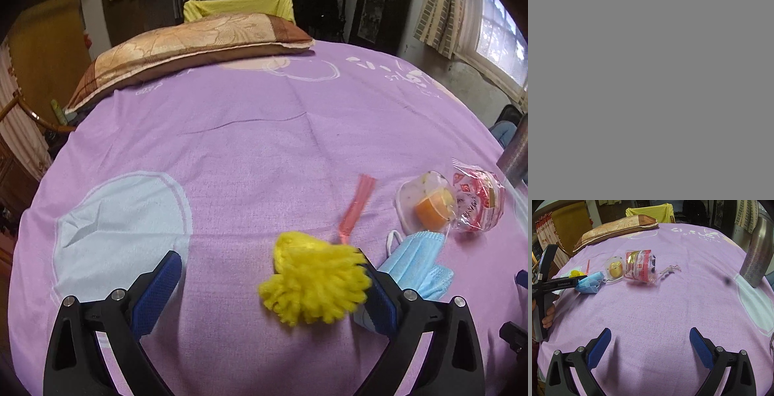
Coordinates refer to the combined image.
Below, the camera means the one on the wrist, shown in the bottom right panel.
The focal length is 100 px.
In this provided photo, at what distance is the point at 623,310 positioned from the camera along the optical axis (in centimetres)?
15.3

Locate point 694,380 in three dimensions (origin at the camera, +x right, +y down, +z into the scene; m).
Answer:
(0.051, 0.098, 0.078)

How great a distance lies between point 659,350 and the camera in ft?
0.361

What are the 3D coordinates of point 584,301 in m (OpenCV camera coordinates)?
(-0.152, 0.006, 0.177)

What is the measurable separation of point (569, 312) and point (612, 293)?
0.392 feet

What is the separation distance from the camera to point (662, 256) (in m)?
0.241

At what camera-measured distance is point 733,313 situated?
0.123 metres

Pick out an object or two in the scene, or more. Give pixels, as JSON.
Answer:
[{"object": "metal bottle", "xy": [757, 259]}]

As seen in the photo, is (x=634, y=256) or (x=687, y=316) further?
(x=634, y=256)

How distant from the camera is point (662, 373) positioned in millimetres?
90

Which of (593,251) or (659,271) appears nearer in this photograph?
(659,271)

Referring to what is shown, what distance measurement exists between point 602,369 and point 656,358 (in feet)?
0.257

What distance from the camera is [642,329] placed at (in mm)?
130

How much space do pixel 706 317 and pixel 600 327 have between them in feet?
0.542

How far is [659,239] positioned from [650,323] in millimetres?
333

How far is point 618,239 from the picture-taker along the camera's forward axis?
42.7cm

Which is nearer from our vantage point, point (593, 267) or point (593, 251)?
point (593, 267)

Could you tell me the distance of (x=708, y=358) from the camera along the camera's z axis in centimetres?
6.1
